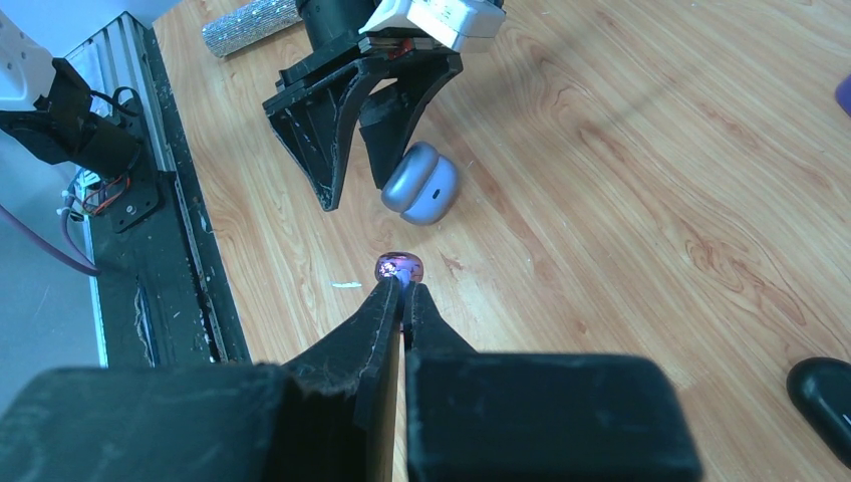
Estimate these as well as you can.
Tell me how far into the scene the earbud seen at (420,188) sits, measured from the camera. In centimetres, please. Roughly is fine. I'd estimate 35 cm.
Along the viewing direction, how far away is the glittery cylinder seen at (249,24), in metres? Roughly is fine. Approximately 0.52 m.
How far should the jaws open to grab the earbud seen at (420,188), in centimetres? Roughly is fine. 6 cm or so.
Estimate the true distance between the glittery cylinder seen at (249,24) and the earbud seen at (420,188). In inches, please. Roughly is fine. About 14 in.
